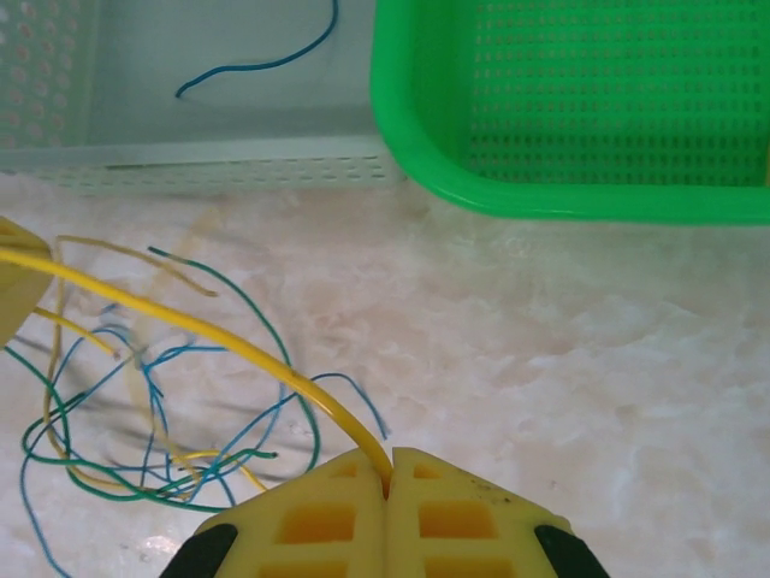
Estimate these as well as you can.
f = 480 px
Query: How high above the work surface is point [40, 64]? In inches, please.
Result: 1.6
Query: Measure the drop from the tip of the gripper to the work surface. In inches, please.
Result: 7.5
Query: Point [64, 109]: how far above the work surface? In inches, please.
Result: 0.7
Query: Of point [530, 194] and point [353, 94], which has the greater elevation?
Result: point [530, 194]
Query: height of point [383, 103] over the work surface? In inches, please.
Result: 3.8
